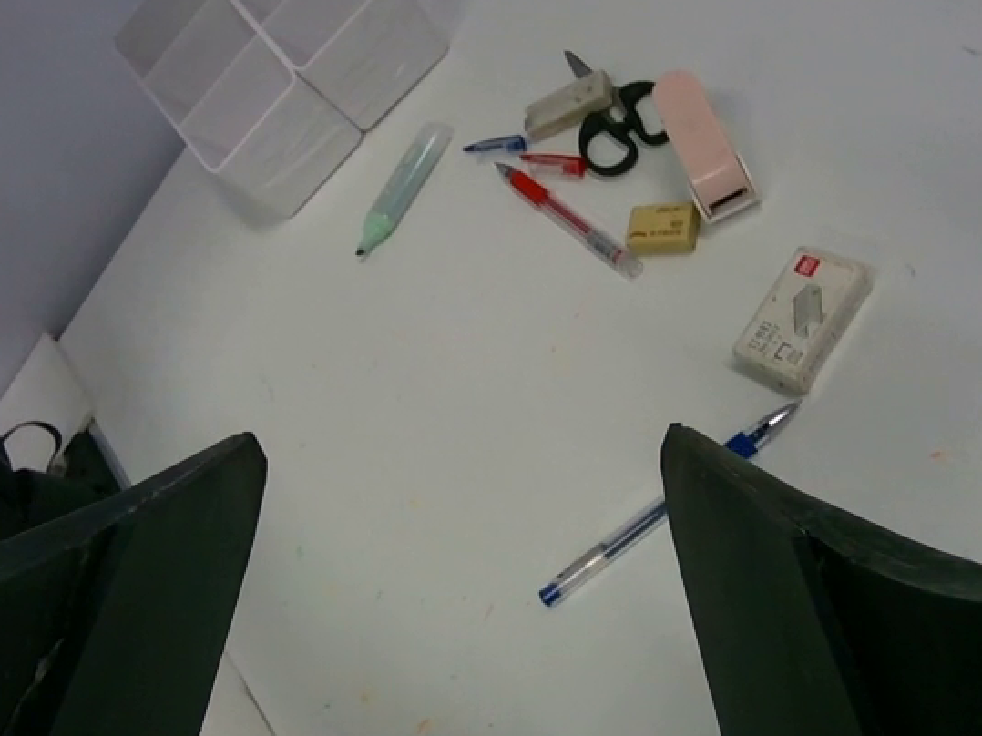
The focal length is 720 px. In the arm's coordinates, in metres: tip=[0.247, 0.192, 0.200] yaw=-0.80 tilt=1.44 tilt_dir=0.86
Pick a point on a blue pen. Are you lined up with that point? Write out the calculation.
Blue pen: at (631, 531)
Going straight down, the gripper lands at: (728, 600)
Offset right in the image ~ -0.035 m
Offset up in the image ~ 0.033 m
Image right, in the arm's axes = (cos(yaw), sin(yaw)) = (cos(-0.80), sin(-0.80)) = (0.697, -0.717)
Image up, in the arm's axes = (-sin(yaw), cos(yaw)) = (0.717, 0.697)
Move = offset right * image right + offset up * image up = -0.035 * (0.697, -0.717) + 0.033 * (0.717, 0.697) = (-0.001, 0.048) m
New position = tip + move = (0.247, 0.192) + (-0.001, 0.048) = (0.246, 0.240) m
Length of the move = sqrt((-0.001)**2 + 0.048**2) = 0.048 m
Lined up (within 0.02 m)? 0.048 >= 0.02, so no
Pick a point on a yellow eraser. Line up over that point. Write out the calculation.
Yellow eraser: at (658, 228)
Going straight down, the gripper lands at: (728, 600)
Offset right in the image ~ 0.003 m
Offset up in the image ~ 0.168 m
Image right, in the arm's axes = (cos(yaw), sin(yaw)) = (cos(-0.80), sin(-0.80)) = (0.697, -0.717)
Image up, in the arm's axes = (-sin(yaw), cos(yaw)) = (0.717, 0.697)
Move = offset right * image right + offset up * image up = 0.003 * (0.697, -0.717) + 0.168 * (0.717, 0.697) = (0.123, 0.115) m
New position = tip + move = (0.247, 0.192) + (0.123, 0.115) = (0.370, 0.307) m
Length of the move = sqrt(0.123**2 + 0.115**2) = 0.168 m
Lined up before moving (within 0.02 m)? 0.168 >= 0.02, so no
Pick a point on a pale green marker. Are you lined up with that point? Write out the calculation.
Pale green marker: at (432, 139)
Going straight down, the gripper lands at: (728, 600)
Offset right in the image ~ -0.135 m
Offset up in the image ~ 0.309 m
Image right, in the arm's axes = (cos(yaw), sin(yaw)) = (cos(-0.80), sin(-0.80)) = (0.697, -0.717)
Image up, in the arm's axes = (-sin(yaw), cos(yaw)) = (0.717, 0.697)
Move = offset right * image right + offset up * image up = -0.135 * (0.697, -0.717) + 0.309 * (0.717, 0.697) = (0.127, 0.312) m
New position = tip + move = (0.247, 0.192) + (0.127, 0.312) = (0.374, 0.504) m
Length of the move = sqrt(0.127**2 + 0.312**2) = 0.337 m
Lined up (within 0.02 m)? 0.337 >= 0.02, so no
